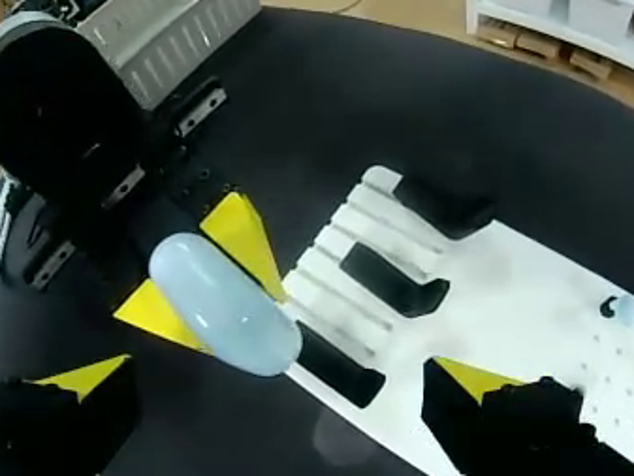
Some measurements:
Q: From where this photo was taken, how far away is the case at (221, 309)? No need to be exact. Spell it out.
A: Eleven centimetres.
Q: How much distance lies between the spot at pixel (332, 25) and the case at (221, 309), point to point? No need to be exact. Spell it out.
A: Forty centimetres.
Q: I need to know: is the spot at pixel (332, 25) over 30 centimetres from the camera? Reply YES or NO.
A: YES.
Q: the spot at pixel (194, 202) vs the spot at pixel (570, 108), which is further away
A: The spot at pixel (570, 108).
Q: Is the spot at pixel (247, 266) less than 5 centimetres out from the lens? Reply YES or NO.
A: NO.
